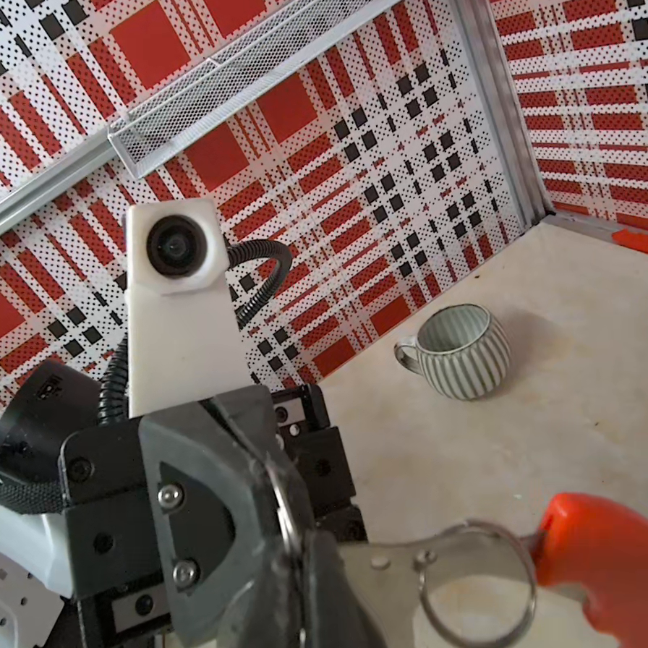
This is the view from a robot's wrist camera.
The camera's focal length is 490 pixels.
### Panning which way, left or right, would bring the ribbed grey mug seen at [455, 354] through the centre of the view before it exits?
Right.

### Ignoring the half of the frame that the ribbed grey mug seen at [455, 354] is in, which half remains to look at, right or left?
Left.

